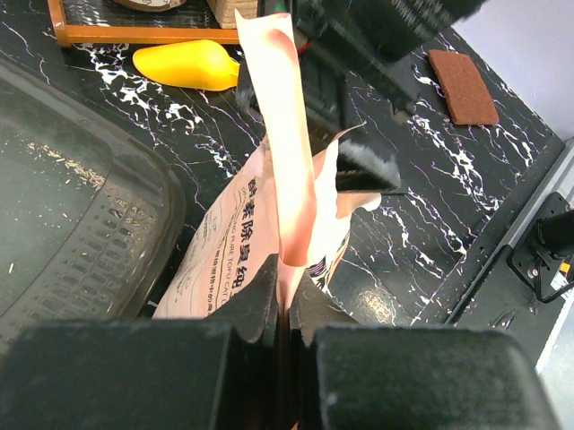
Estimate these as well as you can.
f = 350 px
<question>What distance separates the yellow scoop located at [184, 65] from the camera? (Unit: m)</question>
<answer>0.418 meters.</answer>
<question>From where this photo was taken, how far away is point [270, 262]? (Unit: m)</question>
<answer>0.134 meters.</answer>
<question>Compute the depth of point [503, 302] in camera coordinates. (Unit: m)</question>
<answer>0.479 meters.</answer>
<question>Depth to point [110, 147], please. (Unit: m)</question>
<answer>0.287 meters.</answer>
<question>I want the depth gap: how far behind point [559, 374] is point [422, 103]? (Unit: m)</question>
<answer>0.111 meters.</answer>
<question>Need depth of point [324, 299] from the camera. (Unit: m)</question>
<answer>0.095 meters.</answer>
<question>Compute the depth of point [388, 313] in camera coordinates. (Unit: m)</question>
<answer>0.420 meters.</answer>
